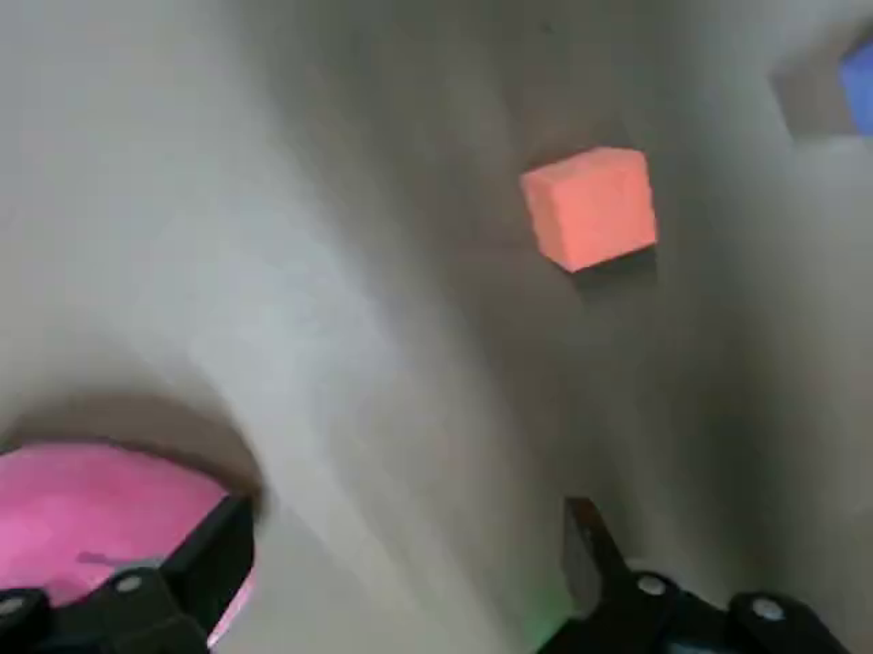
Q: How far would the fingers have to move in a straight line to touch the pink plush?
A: 10.0 in
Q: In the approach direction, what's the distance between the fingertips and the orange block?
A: 7.6 in
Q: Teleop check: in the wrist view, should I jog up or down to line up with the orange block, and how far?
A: 4.2 in up
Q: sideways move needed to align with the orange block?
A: 3.9 in to the right
